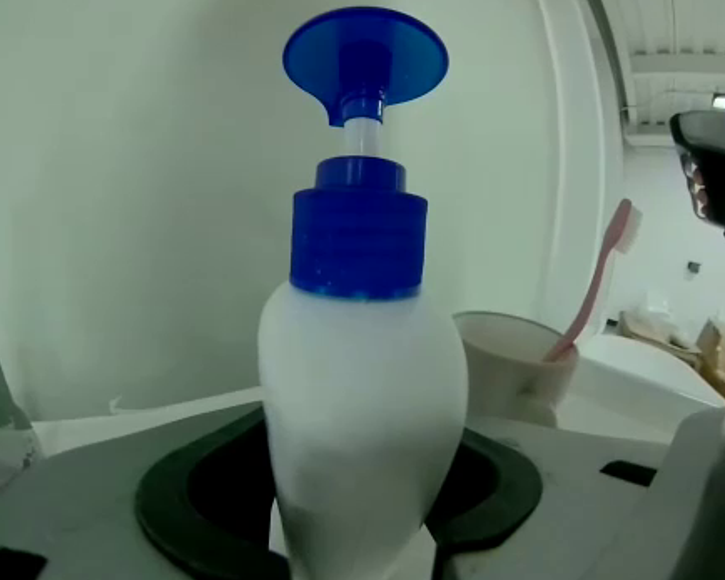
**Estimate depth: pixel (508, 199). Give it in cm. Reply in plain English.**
In this image, the depth of pixel (508, 199) is roughly 55.2 centimetres.

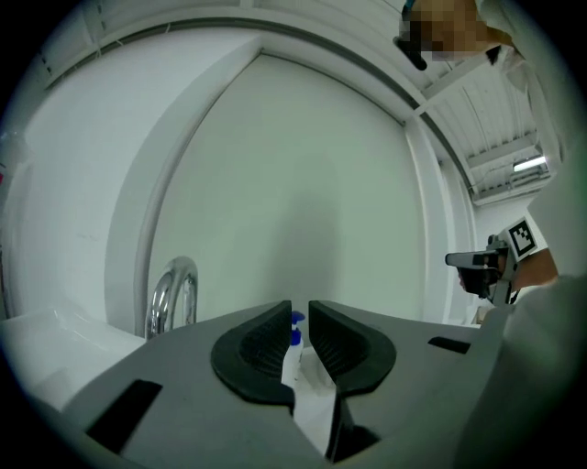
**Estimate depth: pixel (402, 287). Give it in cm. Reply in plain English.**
In this image, the depth of pixel (402, 287) is roughly 62.3 centimetres.

